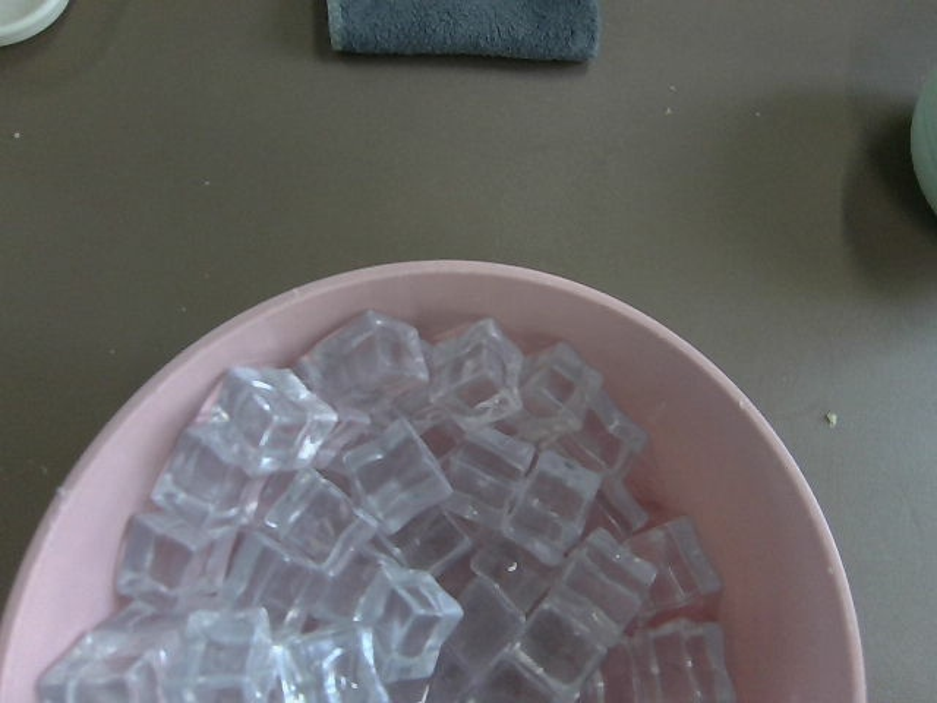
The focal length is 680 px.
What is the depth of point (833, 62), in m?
0.343
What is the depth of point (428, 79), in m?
0.303
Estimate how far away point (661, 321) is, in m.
0.293
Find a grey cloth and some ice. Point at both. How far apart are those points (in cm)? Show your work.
Grey cloth: at (548, 30), depth ≈ 30.4 cm
Ice: at (398, 482), depth ≈ 20.3 cm
Gap in the image plane ≈ 19.2 cm
Depth gap = 30.4 - 20.3 = 10.1 cm
Distance = √(gap in the image plane² + depth gap²) = √(19.2² + 10.1²) = 21.7 cm
